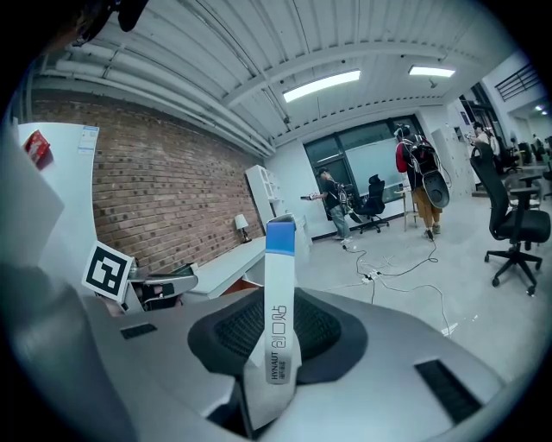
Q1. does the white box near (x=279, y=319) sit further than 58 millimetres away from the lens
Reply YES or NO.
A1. YES

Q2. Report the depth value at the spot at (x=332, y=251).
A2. about 236.2 centimetres

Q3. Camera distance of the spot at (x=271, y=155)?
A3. about 350.9 centimetres

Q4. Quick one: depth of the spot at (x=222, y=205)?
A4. about 169.5 centimetres

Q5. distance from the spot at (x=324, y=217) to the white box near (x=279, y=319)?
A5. about 341.0 centimetres

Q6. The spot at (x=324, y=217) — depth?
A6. about 327.6 centimetres

